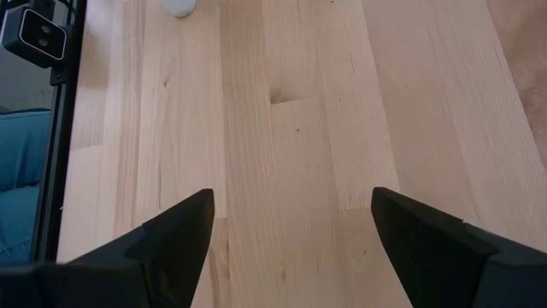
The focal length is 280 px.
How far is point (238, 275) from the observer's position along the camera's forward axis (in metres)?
0.225

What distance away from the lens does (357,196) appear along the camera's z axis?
216mm

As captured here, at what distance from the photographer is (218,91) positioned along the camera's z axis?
272 millimetres

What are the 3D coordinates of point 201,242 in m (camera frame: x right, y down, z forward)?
(-0.022, 0.027, 0.088)

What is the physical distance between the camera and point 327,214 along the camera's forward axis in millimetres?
219

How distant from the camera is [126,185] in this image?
27.3cm

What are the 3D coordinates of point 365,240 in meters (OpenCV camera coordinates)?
(0.070, 0.063, 0.207)

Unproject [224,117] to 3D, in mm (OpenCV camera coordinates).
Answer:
(-44, -36, 263)

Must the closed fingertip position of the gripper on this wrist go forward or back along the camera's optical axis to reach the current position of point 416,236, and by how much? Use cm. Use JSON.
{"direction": "back", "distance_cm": 2.7}

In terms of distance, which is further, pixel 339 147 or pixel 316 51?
pixel 316 51

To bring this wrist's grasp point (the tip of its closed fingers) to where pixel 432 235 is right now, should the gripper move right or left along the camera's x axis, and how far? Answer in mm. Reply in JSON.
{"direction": "right", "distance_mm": 33}

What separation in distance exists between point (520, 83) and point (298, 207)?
0.190 metres

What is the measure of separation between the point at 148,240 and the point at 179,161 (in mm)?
210

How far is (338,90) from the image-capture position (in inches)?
9.47

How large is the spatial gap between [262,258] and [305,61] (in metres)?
0.176

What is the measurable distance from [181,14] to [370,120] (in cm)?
23.3

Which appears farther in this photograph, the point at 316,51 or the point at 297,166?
the point at 316,51

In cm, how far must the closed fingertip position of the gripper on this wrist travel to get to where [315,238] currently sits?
11.9

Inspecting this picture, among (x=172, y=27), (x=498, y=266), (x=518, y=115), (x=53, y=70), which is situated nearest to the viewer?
(x=498, y=266)

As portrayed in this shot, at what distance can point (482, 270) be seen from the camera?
60mm

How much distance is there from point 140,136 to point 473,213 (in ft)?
0.967

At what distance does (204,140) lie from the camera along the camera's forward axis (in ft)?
0.861

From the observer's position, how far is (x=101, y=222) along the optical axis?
271 millimetres

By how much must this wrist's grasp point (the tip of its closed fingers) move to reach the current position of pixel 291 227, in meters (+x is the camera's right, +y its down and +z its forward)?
(0.006, 0.039, 0.114)

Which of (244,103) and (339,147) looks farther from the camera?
(244,103)

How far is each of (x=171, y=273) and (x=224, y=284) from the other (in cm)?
17.7

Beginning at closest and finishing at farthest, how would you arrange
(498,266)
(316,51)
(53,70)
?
1. (498,266)
2. (316,51)
3. (53,70)
